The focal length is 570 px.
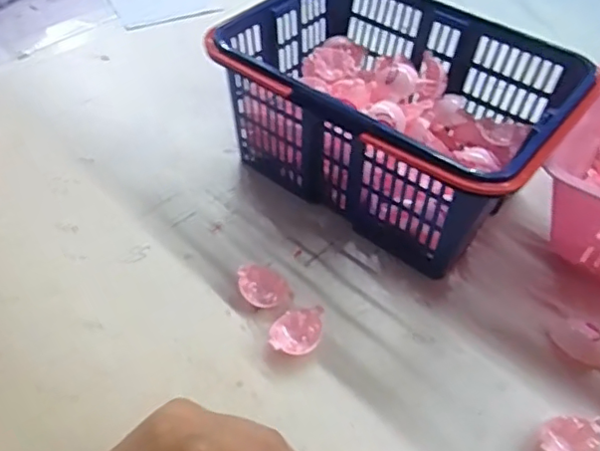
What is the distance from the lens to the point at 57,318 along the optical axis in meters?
0.37

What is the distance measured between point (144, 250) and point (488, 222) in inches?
10.22

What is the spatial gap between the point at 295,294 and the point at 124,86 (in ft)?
0.94

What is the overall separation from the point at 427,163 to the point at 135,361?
0.21 metres

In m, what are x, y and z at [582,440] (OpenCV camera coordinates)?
(0.155, 0.118, 0.323)

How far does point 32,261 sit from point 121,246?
6.1 cm

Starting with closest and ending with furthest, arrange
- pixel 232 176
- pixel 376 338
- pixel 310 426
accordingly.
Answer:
pixel 310 426
pixel 376 338
pixel 232 176

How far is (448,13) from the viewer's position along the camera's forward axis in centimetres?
43.9

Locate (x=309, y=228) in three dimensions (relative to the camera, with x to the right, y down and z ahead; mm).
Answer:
(7, 2, 433)

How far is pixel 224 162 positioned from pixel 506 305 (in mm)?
241

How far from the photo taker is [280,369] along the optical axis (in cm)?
35.3

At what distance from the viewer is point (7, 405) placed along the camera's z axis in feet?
1.08

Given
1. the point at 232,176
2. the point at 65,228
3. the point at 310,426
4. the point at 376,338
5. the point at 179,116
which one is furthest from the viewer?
the point at 179,116

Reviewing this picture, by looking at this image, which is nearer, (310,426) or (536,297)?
(310,426)

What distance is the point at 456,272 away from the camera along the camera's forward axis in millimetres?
411

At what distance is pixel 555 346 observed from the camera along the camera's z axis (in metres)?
0.37

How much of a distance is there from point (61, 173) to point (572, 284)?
392 millimetres

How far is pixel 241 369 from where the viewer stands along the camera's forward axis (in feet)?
1.15

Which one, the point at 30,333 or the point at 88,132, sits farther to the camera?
the point at 88,132

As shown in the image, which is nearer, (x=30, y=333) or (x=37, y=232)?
(x=30, y=333)

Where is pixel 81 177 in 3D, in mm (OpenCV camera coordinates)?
(-176, -38, 452)

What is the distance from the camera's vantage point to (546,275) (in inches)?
16.29

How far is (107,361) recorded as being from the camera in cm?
35.0
